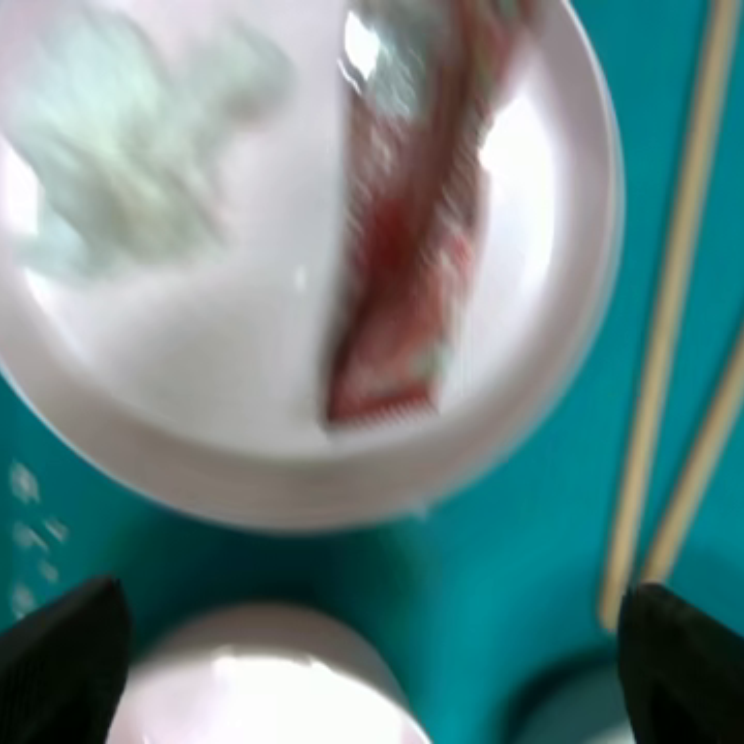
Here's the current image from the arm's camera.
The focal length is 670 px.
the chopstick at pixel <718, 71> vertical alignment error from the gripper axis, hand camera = up by 66 mm
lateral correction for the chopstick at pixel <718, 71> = right
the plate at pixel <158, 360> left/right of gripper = left
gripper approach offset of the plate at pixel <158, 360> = 117 mm
